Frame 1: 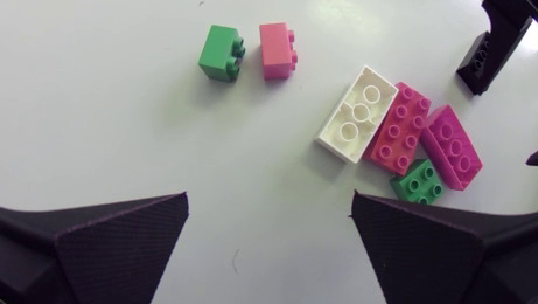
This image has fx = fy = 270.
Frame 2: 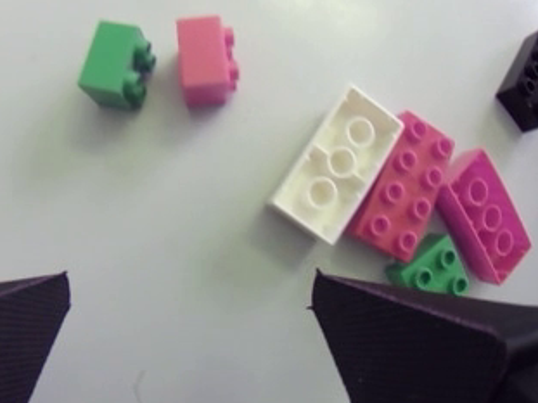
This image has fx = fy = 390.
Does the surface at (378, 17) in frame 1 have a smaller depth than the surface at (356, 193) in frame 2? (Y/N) N
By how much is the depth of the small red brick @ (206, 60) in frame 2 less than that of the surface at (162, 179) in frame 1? 4.6 centimeters
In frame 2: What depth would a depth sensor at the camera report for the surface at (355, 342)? 9.1 centimeters
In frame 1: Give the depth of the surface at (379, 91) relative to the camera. 17.4 centimeters
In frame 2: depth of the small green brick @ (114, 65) 14.3 centimeters
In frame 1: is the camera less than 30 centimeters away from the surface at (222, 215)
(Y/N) Y
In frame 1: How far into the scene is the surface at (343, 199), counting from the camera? 19.1 centimeters
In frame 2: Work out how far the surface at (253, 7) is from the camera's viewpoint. 18.3 centimeters
